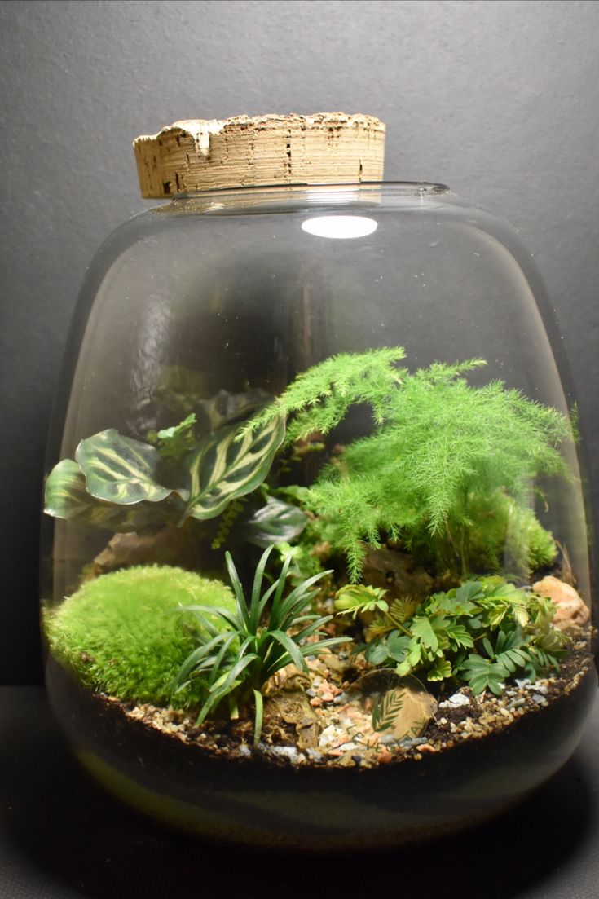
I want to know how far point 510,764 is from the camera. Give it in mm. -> 520 mm
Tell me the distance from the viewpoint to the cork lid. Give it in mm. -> 543 mm
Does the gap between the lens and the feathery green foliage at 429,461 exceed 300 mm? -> yes
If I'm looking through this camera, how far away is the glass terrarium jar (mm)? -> 556 mm
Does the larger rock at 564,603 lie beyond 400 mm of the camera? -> yes
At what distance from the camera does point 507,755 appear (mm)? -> 518 mm
